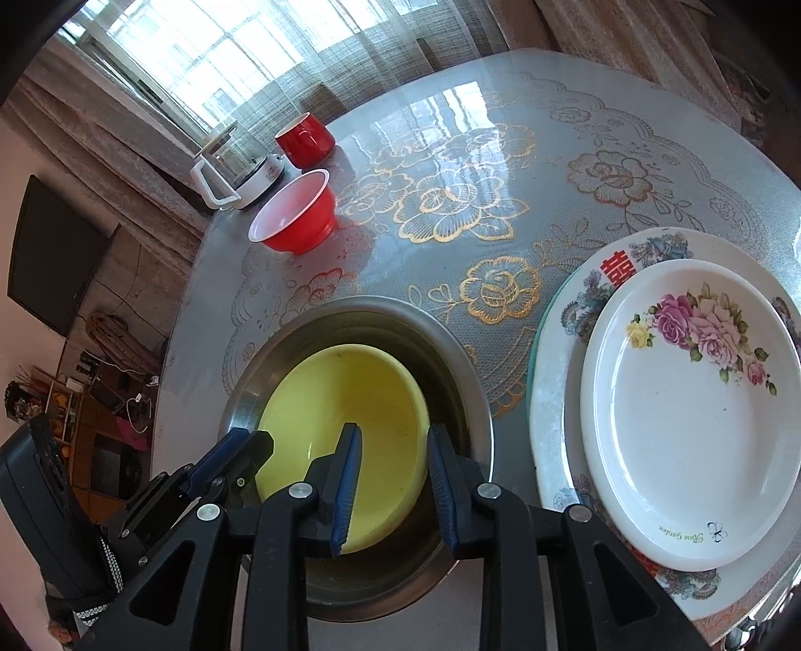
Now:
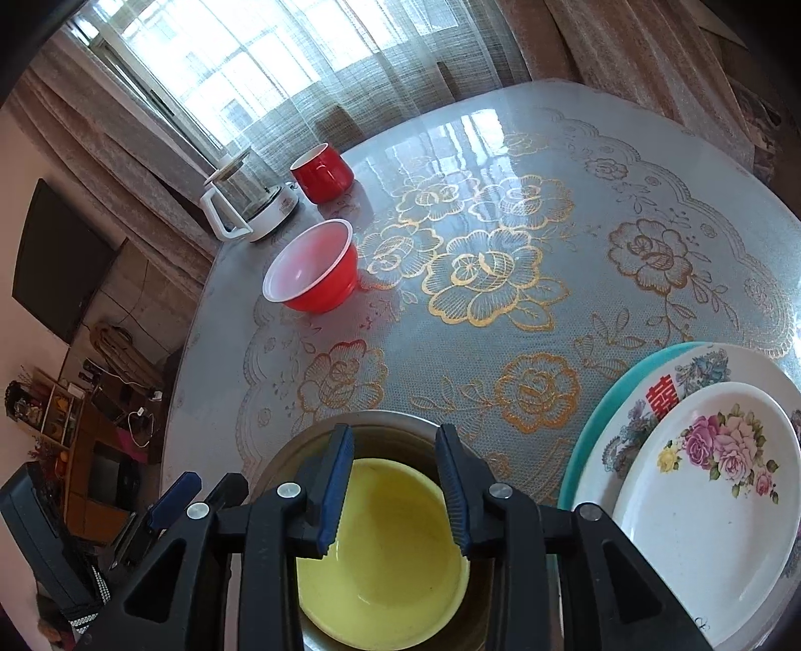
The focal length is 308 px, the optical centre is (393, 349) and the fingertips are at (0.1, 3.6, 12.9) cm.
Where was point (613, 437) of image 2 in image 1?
[570, 302]
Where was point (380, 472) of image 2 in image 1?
[348, 357]
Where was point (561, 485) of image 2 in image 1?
[528, 365]
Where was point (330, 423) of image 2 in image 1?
[302, 318]
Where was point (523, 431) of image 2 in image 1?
[488, 323]
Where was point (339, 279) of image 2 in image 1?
[317, 217]
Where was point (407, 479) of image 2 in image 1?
[373, 361]
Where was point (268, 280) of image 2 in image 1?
[253, 228]
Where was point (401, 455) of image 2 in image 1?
[367, 339]
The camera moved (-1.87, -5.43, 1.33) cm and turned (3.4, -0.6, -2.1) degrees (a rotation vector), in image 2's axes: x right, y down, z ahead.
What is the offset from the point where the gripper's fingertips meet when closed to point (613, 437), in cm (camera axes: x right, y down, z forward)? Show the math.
Match in image 1: (570, 302)
Lens distortion: too large to triangulate
Depth ≈ 11.6 cm
Right of the camera ≈ 10.6 cm
Down from the camera ≈ 4.2 cm
From the fingertips = (right, down, depth) - fingertips = (10.6, 4.2, 11.6) - (0.1, 3.6, 12.9) = (10.5, 0.6, -1.3) cm
Between the fingers? no
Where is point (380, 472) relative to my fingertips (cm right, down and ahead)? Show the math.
Match in image 1: (348, 357)
Lens distortion: small
Corrected for the turn = (348, 357) rotated by (-3.4, 0.6, 2.1) degrees = (351, 374)
Disparity in y = 374 - 472 = -98 px
Pixels from centre = 374 - 349 = 25 px
Depth = (focal length · move down - pixels from centre · move ahead) / disparity = (308 · (-5.43) - 25 · 1.33) / (-98) = (-1672.44 - 33.25) / (-98) = -1705.69 / (-98) = 17.4 cm
Right of the camera ≈ -0.8 cm
Down from the camera ≈ 7.3 cm
From the fingertips = (right, down, depth) - fingertips = (-0.8, 7.3, 17.4) - (0.1, 3.6, 12.9) = (-0.9, 3.7, 4.5) cm
Between the fingers? no
